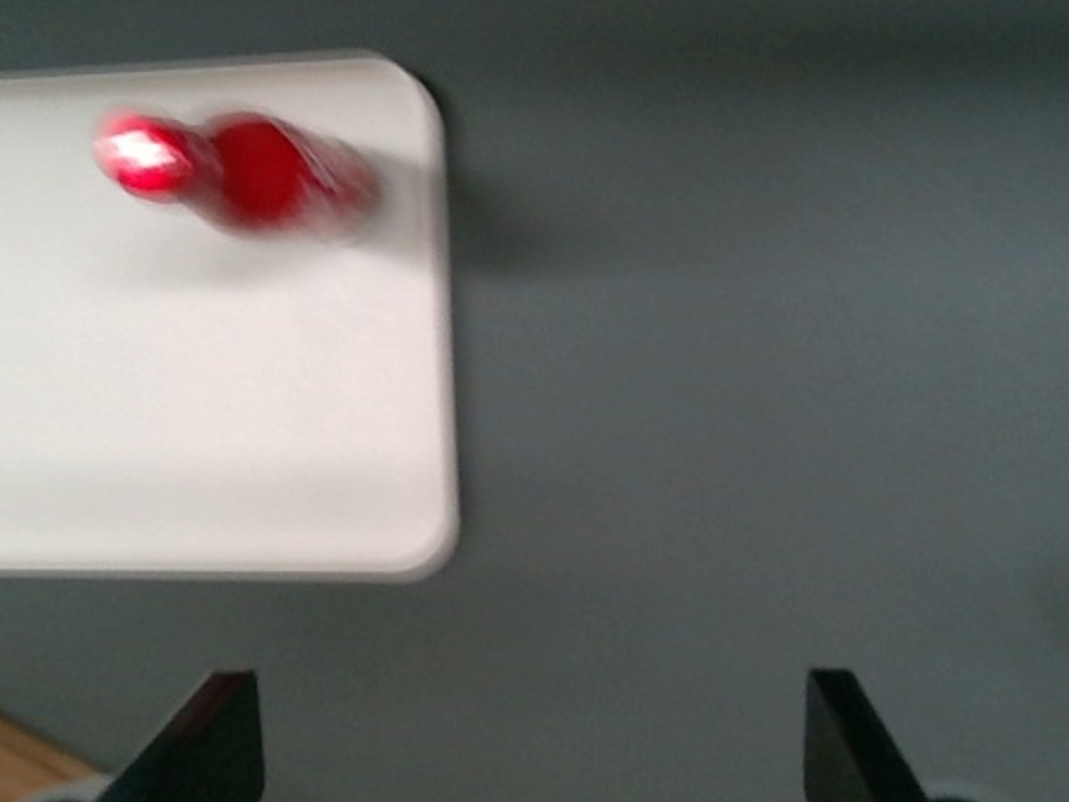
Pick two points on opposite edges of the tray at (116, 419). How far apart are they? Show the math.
Physical span ≈ 27.2 cm
Edges: (130, 73), (130, 575)
Span in pixels = 575 − 73 = 502 px
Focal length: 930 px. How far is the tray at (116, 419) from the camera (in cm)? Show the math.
Distance from the camera = focal length × physical span ÷ span in pixels = 930 × 27.2 ÷ 502 = 50.4 cm
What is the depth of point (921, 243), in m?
0.461
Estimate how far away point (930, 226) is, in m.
0.460
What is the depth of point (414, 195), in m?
0.477
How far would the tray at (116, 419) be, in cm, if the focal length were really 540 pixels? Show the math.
Distance from the camera = focal length × physical span ÷ span in pixels = 540 × 27.2 ÷ 502 = 29.3 cm
